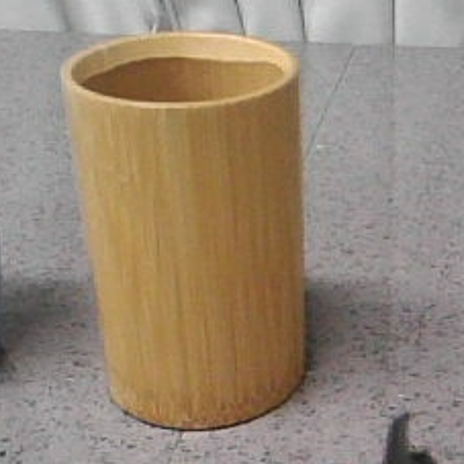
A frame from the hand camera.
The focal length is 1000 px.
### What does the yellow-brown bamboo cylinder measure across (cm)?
7.6 cm

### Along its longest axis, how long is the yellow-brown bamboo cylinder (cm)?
15.0 cm

